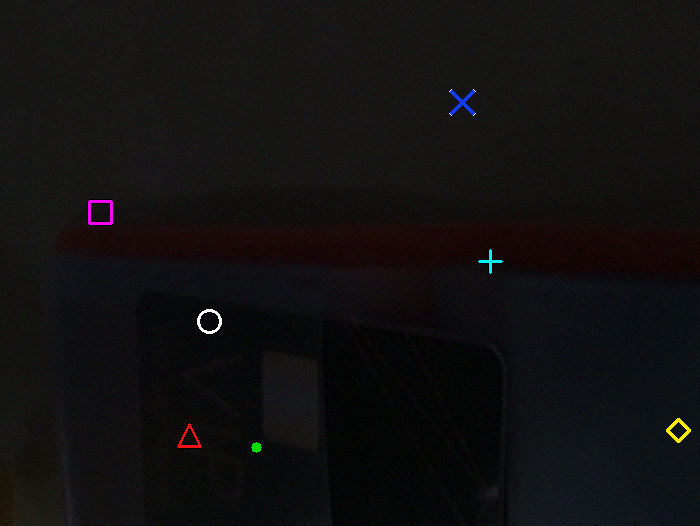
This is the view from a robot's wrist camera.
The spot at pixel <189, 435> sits 133 mm from the camera.
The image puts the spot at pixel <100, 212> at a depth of 146 mm.
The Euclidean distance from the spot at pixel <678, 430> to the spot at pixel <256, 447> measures 55 mm.
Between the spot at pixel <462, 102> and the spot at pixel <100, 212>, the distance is 63 mm.
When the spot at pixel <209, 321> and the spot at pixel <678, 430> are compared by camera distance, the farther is the spot at pixel <209, 321>.
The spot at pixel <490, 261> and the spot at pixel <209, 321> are 40 mm apart.
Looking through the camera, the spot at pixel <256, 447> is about 125 mm away.
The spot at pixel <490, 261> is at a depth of 109 mm.
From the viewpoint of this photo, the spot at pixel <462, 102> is 109 mm away.
